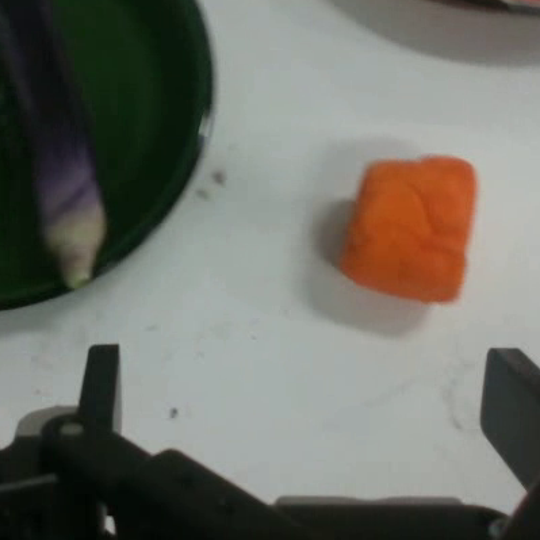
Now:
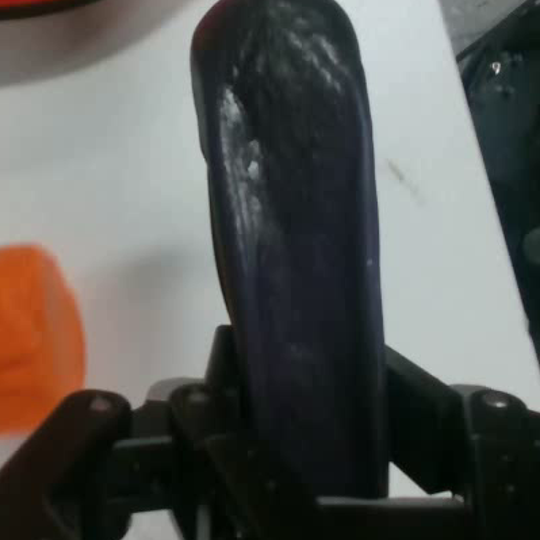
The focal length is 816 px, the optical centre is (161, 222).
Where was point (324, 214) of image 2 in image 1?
out of view
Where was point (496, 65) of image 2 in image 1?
out of view
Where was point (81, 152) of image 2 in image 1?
[493, 125]
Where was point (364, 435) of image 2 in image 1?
out of view
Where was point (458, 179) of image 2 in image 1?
out of view
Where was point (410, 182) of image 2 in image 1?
out of view
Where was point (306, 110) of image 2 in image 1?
out of view
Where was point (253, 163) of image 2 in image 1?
out of view
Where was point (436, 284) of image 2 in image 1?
out of view
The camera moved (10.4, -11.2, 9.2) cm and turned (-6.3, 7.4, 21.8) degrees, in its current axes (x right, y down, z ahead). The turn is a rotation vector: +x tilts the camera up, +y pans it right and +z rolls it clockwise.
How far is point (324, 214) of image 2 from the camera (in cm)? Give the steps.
Match in image 1: out of view, so can't triangulate
Depth by eye ~ 15.2 cm
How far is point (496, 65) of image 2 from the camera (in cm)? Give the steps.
Match in image 1: out of view, so can't triangulate
Depth by eye ~ 81.9 cm
